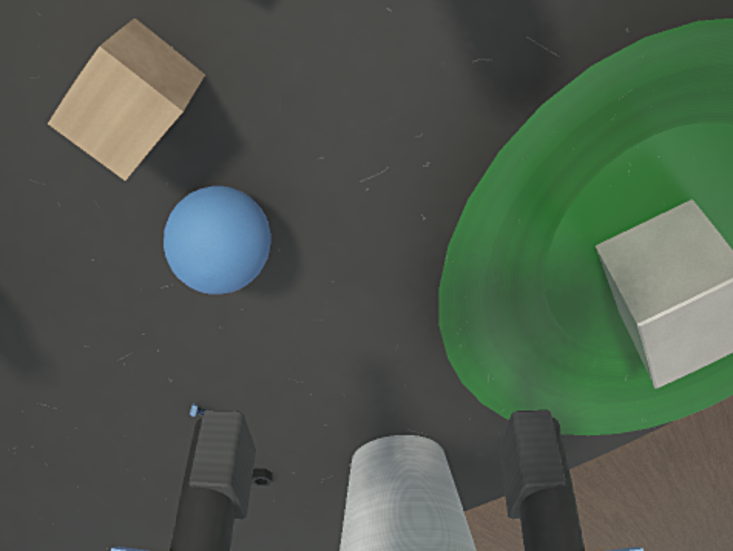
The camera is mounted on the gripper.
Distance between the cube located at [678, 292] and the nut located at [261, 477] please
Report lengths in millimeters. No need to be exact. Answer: 270
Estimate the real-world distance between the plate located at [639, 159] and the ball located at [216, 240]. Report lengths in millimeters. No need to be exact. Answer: 164
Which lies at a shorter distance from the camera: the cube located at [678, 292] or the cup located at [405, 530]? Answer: cube
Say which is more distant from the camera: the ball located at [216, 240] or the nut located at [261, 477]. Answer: nut
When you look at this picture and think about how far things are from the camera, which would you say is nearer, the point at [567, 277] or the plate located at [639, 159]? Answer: plate located at [639, 159]
